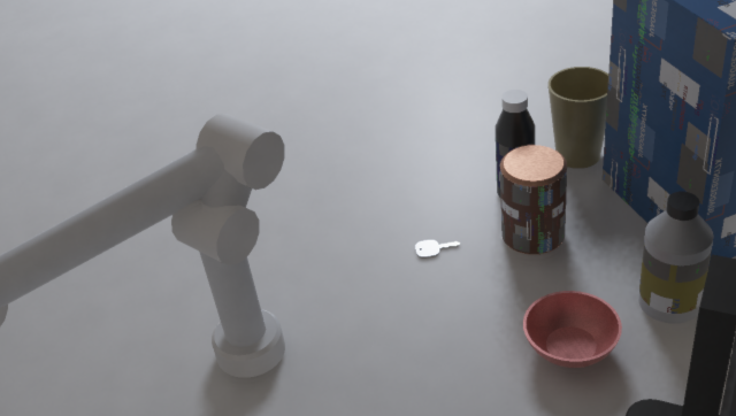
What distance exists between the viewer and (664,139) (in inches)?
40.27

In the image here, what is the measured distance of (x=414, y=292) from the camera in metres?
1.07

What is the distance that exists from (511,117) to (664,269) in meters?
0.26

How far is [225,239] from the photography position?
87.7cm

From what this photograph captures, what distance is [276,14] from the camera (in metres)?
1.64

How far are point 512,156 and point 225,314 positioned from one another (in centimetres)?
36.7

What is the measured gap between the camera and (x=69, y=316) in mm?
1101

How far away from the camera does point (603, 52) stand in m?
1.42

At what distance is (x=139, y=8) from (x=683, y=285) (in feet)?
3.77

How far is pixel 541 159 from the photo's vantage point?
105.4 centimetres

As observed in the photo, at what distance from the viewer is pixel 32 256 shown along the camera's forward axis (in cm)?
87.1

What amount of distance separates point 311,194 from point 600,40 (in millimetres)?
539

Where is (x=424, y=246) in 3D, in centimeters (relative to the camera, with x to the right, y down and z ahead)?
(6.8, 4.6, 112.2)

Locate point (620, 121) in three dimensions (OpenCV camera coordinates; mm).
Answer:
(294, -101, 1097)

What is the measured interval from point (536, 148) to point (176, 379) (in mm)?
477

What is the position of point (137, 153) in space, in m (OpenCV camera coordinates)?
(-0.334, -0.079, 1.350)

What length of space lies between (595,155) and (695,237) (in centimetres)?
29.0

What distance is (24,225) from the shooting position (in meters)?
1.25
